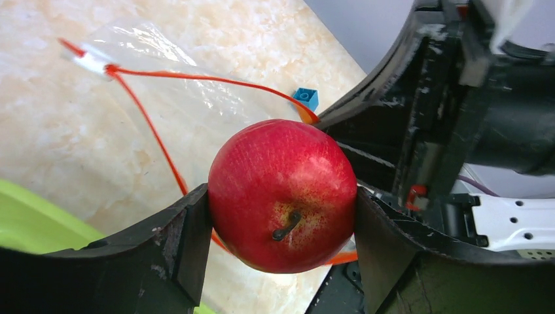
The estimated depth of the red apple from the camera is 11.8 centimeters.
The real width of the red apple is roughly 6.7 centimeters.
